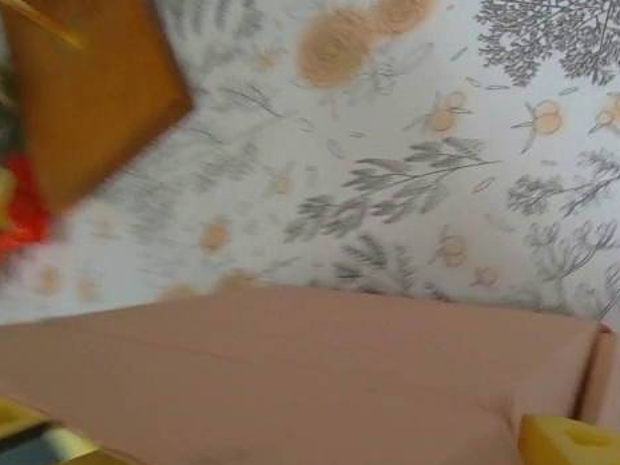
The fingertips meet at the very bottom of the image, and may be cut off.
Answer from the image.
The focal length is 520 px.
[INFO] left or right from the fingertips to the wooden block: Left.
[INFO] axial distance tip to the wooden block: 0.264m.
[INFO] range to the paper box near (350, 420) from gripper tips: 0.009m.
